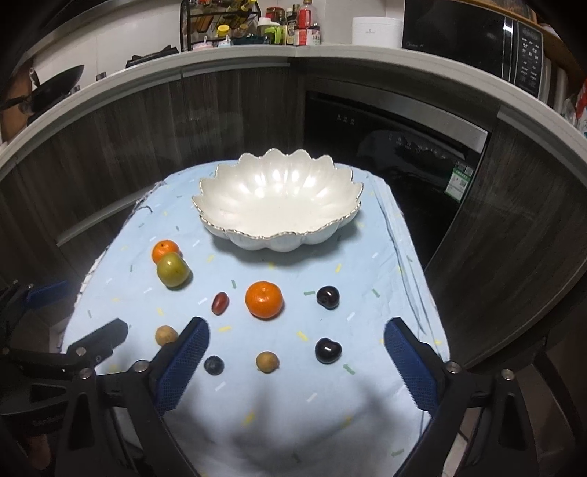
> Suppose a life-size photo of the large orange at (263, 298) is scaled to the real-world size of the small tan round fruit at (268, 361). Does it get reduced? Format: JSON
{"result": "yes"}
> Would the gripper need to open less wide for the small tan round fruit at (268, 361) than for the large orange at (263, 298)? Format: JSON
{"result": "yes"}
